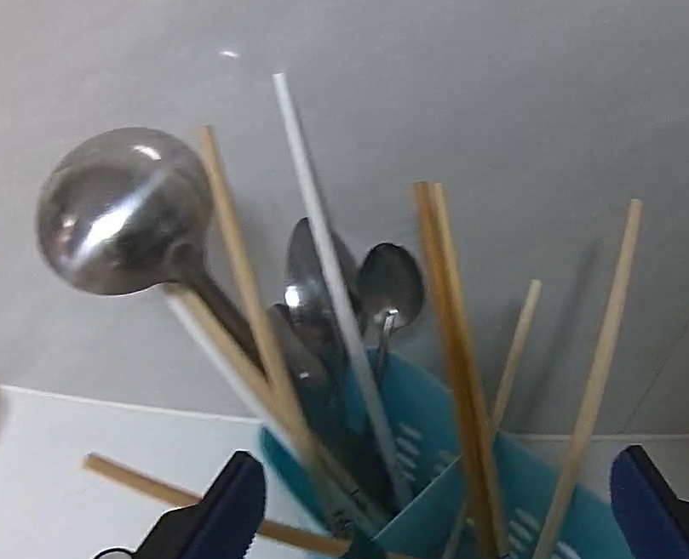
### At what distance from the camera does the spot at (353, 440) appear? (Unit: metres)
0.235 m.

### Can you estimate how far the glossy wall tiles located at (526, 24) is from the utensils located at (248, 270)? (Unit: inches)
5.2 in.

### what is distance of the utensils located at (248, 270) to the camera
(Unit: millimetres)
182 mm.

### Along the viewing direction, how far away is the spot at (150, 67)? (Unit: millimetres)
197 mm.

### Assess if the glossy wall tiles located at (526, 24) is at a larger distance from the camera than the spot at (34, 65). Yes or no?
No.

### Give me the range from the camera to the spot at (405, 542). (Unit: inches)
7.4 in.

